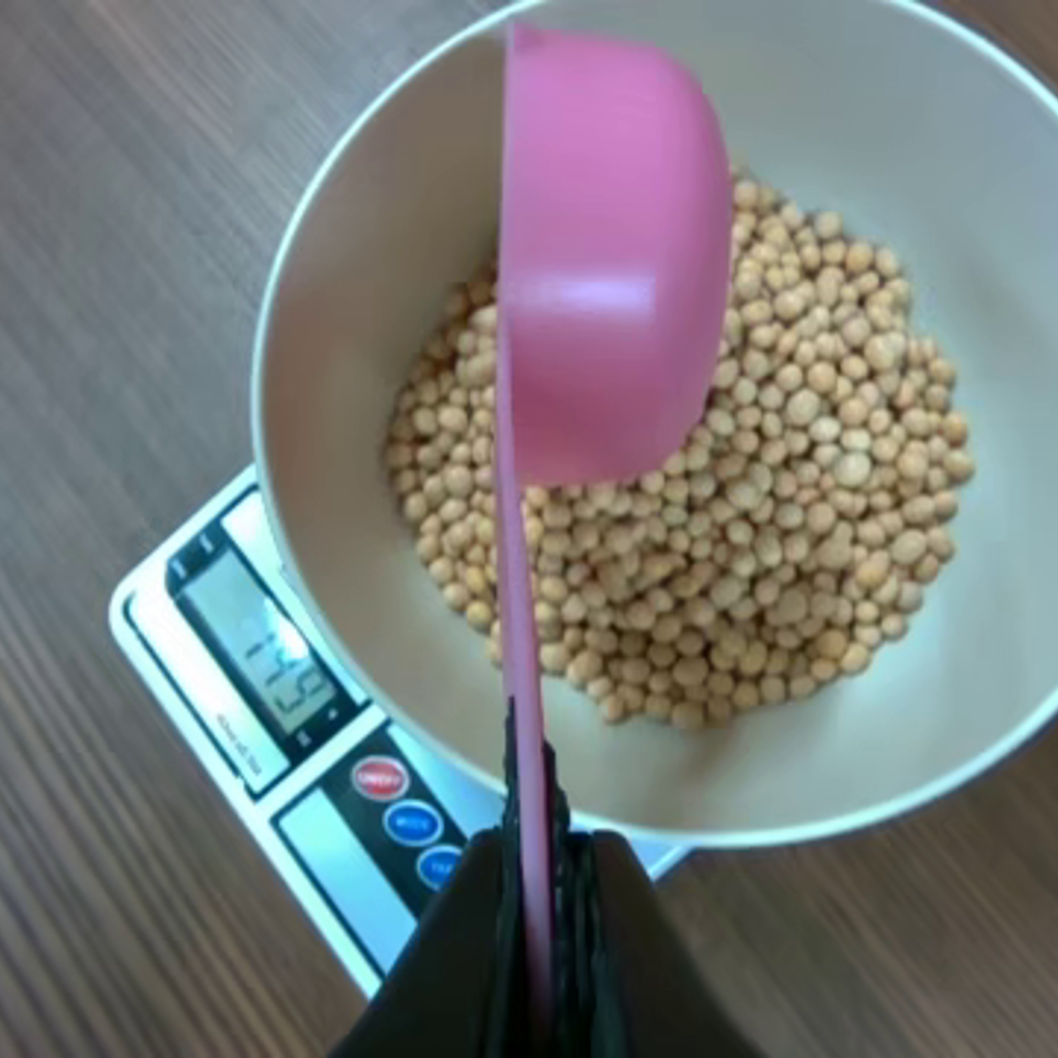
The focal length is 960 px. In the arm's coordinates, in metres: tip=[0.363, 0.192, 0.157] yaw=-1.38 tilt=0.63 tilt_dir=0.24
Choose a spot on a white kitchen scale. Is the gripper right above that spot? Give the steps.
White kitchen scale: at (362, 812)
Going straight down, the gripper lands at: (568, 809)
Gap right in the picture ~ -0.055 m
Gap up in the picture ~ -0.008 m
Picture right, in the arm's axes = (cos(yaw), sin(yaw)) = (cos(-1.38), sin(-1.38)) = (0.190, -0.982)
Picture up, in the arm's axes = (-sin(yaw), cos(yaw)) = (0.982, 0.190)
Move = gap right * picture right + gap up * picture up = -0.055 * (0.190, -0.982) + (-0.008) * (0.982, 0.190) = (-0.018, 0.052) m
Target = tip + move = (0.363, 0.192) + (-0.018, 0.052) = (0.345, 0.244) m
Distance to move = sqrt((-0.018)**2 + 0.052**2) = 0.055 m
Lined up (within 0.02 m)? 0.055 >= 0.02, so no
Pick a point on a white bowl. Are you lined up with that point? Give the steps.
White bowl: at (886, 116)
Going straight down, the gripper lands at: (568, 809)
Gap right in the picture ~ 0.066 m
Gap up in the picture ~ 0.141 m
Picture right, in the arm's axes = (cos(yaw), sin(yaw)) = (cos(-1.38), sin(-1.38)) = (0.190, -0.982)
Picture up, in the arm's axes = (-sin(yaw), cos(yaw)) = (0.982, 0.190)
Move = gap right * picture right + gap up * picture up = 0.066 * (0.190, -0.982) + 0.141 * (0.982, 0.190) = (0.151, -0.038) m
Target = tip + move = (0.363, 0.192) + (0.151, -0.038) = (0.514, 0.154) m
Distance to move = sqrt(0.151**2 + (-0.038)**2) = 0.156 m
Lined up (within 0.02 m)? 0.156 >= 0.02, so no
